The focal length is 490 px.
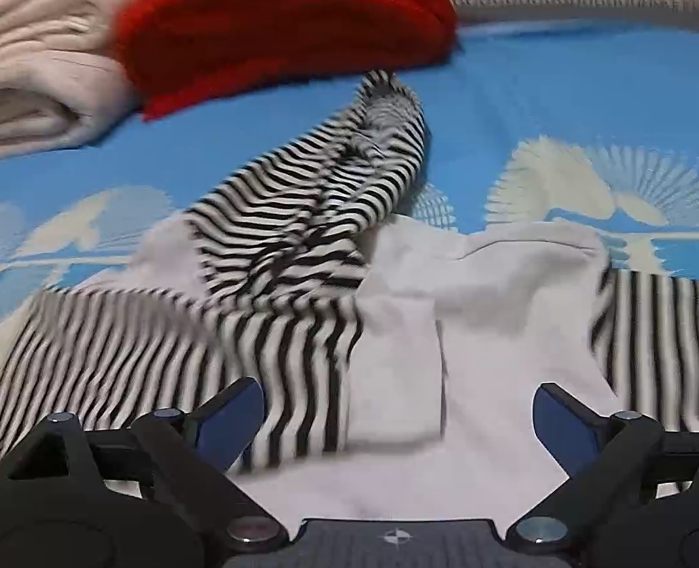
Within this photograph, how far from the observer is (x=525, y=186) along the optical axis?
430mm

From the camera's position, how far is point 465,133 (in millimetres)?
530

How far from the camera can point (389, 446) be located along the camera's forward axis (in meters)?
0.256

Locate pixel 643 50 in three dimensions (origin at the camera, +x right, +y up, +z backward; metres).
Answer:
(0.489, 0.404, -0.656)

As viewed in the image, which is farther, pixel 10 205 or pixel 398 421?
pixel 10 205

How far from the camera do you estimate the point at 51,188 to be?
0.694 m

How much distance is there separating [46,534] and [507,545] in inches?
2.45

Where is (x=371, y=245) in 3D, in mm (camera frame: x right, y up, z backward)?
(16, 28, -363)

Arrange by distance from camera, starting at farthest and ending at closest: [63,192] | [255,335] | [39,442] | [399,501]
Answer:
[63,192] → [255,335] → [399,501] → [39,442]

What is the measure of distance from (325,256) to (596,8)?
3.051ft

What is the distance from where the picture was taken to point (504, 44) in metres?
0.747

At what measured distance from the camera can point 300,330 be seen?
0.307 meters

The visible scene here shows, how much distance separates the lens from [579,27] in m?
0.765

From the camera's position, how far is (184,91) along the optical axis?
0.788 metres

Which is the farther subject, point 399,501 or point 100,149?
point 100,149

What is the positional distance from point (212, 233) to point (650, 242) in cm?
37.0

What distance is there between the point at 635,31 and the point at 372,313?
0.843 m

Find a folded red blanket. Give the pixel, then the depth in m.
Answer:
[286, 11], 0.669 m
